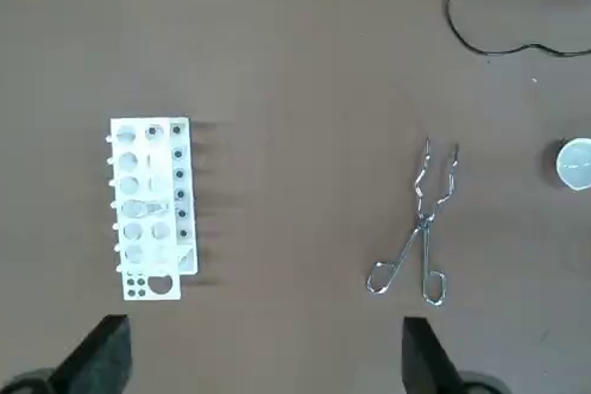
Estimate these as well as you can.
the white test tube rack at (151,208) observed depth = 0.56 m
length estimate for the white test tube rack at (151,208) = 0.22 m
